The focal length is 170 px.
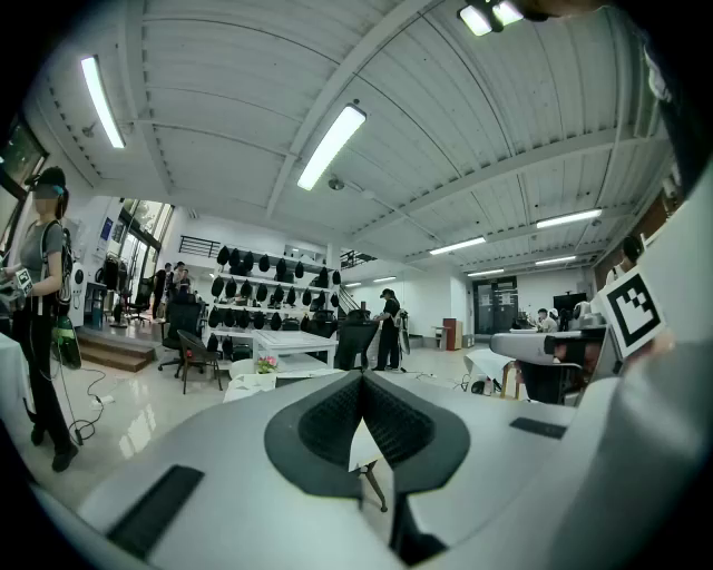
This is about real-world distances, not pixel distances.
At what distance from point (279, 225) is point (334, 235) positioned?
1175mm

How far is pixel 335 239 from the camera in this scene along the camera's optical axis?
11.754 feet

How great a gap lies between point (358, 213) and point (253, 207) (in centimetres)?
195.1

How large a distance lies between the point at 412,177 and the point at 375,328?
6.662 ft

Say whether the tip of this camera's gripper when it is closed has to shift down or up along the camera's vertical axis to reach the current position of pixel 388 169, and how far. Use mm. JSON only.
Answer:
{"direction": "up", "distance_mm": 1576}

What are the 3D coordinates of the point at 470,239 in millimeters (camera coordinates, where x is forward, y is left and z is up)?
(2752, -2062, 893)

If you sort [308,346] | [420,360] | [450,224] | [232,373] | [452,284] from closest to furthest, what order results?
[308,346] → [232,373] → [450,224] → [420,360] → [452,284]

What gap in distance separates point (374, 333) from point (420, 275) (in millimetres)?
3871

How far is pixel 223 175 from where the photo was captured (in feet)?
6.012

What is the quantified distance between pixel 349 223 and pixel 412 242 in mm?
1614

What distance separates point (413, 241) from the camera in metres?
3.829

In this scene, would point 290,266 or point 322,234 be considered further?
point 322,234

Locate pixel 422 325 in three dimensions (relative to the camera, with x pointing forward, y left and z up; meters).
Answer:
(5.062, -1.984, -1.192)

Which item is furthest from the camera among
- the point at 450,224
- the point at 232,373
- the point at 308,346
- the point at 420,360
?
the point at 420,360

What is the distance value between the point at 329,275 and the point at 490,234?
3.576 m

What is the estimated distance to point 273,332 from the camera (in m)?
1.621

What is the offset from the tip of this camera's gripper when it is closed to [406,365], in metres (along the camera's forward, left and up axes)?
(3.144, -0.953, -1.564)

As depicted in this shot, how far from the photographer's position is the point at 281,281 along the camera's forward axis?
2459 millimetres

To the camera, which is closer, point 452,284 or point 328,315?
point 328,315

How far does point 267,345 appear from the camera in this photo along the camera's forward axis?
104.9 cm

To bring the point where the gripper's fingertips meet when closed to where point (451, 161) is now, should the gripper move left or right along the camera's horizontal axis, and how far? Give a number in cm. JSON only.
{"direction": "right", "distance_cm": 111.3}

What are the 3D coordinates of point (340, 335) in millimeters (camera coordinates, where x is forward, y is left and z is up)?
(1649, 192, -480)

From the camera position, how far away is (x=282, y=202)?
263.1 cm

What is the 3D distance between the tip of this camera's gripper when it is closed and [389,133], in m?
2.116

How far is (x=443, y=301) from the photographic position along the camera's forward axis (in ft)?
15.446

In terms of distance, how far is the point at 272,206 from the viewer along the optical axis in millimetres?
2481

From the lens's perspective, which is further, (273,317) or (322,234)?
(322,234)
